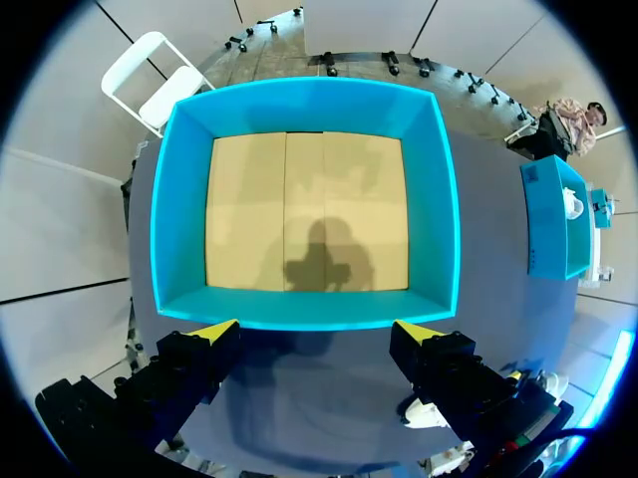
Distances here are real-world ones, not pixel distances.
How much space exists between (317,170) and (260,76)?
4.642ft

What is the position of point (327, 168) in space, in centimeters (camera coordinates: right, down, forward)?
(1.7, -12.6, 33.9)

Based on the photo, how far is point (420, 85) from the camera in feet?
3.74

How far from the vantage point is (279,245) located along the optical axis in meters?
0.34

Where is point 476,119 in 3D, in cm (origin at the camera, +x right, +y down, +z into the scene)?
(132.3, -103.5, 115.0)

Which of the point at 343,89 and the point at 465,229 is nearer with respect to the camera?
the point at 343,89

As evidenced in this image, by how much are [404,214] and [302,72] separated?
4.725 feet

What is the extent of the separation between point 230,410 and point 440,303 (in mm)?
486

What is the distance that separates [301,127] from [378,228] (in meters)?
0.22

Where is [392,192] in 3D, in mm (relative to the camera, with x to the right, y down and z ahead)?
(129, -88, 340)

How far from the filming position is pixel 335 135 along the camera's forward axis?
1.110 feet

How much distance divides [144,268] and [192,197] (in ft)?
0.73

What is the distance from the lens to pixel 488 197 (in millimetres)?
347

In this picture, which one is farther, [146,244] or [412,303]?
[146,244]

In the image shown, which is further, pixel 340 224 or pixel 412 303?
pixel 340 224

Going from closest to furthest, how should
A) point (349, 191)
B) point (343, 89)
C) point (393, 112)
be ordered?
point (343, 89)
point (393, 112)
point (349, 191)

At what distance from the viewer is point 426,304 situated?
0.24 metres

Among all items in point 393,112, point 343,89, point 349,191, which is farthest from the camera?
point 349,191

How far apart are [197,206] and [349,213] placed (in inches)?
10.04

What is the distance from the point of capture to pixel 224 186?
33.7 centimetres

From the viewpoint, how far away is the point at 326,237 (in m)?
0.34

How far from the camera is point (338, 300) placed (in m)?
0.29

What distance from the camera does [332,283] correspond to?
33.9cm
